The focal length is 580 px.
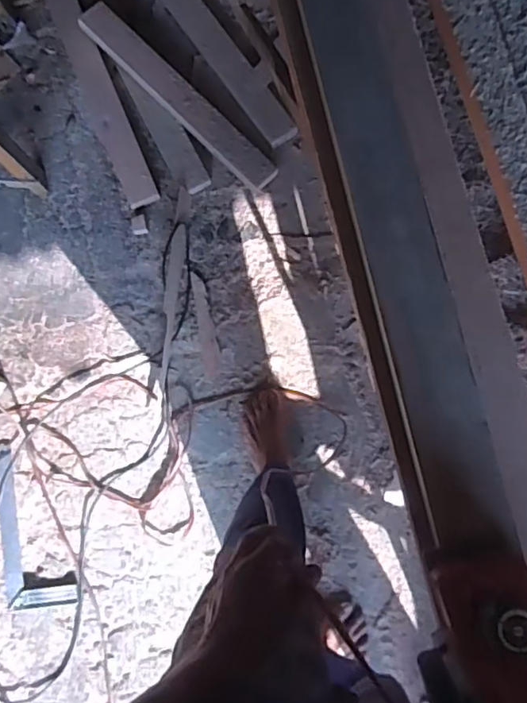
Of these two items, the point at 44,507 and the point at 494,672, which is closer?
the point at 494,672

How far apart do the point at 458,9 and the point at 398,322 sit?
40.7 cm

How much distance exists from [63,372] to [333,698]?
96.3cm

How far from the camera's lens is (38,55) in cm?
136.8

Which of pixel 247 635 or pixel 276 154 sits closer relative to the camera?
pixel 247 635

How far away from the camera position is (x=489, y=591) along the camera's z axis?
47.9 cm

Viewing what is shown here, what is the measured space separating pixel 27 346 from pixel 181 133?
601 mm

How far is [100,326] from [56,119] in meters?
0.519

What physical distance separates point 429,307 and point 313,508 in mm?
777

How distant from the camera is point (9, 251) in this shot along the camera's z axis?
52.02 inches

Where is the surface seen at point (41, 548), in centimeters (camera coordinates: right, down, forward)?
(-48.9, 43.3, 126.0)

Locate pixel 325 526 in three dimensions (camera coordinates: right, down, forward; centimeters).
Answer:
(13.2, 37.1, 123.4)

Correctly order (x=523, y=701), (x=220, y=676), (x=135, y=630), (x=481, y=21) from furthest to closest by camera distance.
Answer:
(x=135, y=630)
(x=481, y=21)
(x=220, y=676)
(x=523, y=701)

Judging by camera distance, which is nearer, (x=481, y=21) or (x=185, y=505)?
(x=481, y=21)

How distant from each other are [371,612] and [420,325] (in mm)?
856

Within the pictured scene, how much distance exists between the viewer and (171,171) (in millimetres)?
1312

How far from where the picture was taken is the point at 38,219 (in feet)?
4.350

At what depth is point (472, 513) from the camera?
21.11 inches

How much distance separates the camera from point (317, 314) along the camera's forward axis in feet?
4.142

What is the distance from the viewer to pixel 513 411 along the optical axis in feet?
1.908

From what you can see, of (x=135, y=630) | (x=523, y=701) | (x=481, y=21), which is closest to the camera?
(x=523, y=701)

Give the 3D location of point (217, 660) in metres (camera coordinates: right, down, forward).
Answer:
(-0.041, 0.273, 0.512)

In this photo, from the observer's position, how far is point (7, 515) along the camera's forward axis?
1252 millimetres
